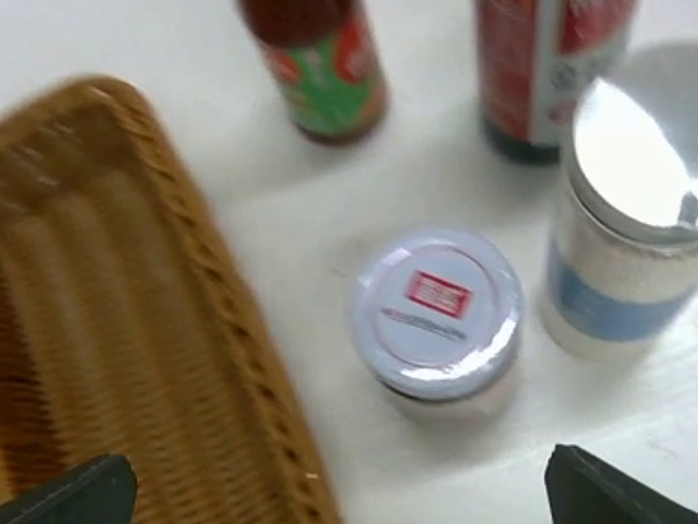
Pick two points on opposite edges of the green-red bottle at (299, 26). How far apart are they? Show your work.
Real size ≈ 4.7 cm
Edges: (257, 40), (363, 6)
Size in the image = sqrt((363 - 257)^2 + (40 - 6)^2) = 111 px
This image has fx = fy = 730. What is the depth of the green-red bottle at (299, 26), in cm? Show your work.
Distance from the camera = focal length * real size / size in the image = 730 * 4.7 / 111 = 30.9 cm
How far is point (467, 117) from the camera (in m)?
0.373
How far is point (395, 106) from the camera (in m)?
0.382
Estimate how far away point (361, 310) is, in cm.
26.1
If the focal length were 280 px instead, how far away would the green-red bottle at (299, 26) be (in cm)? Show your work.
Distance from the camera = focal length * real size / size in the image = 280 * 4.7 / 111 = 11.9 cm
